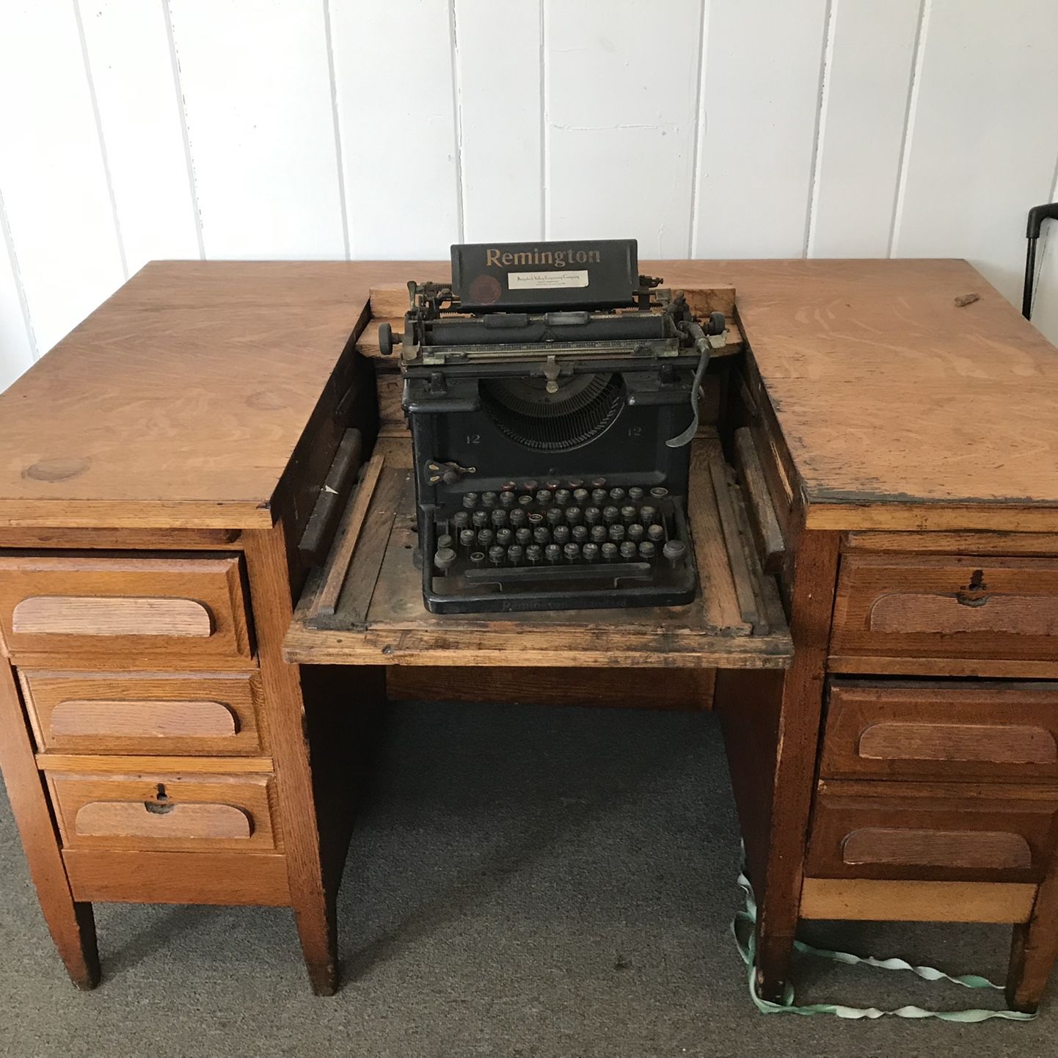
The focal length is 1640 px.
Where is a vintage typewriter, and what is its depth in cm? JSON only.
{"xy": [552, 428], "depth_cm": 190.6}
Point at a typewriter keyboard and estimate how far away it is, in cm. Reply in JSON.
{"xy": [559, 548], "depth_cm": 182.1}
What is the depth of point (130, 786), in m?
1.89
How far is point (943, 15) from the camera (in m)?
2.18
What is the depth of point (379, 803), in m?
2.39
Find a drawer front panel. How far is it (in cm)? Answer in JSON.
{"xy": [146, 712], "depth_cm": 183.5}
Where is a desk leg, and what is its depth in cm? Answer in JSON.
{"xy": [780, 756], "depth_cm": 184.0}
